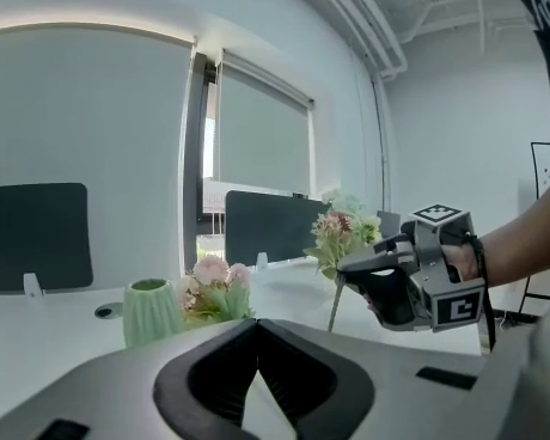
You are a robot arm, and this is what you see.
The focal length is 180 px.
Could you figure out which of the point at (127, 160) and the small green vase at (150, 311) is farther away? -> Looks like the point at (127, 160).
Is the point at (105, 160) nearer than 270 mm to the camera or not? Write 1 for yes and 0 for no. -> 0
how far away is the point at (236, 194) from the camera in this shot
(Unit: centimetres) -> It's 51.2 cm away.
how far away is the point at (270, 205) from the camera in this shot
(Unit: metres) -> Estimated at 0.596 m.
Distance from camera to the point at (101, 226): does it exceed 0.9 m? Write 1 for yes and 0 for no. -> 0
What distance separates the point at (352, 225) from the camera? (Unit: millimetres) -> It's roughly 300 mm from the lens.
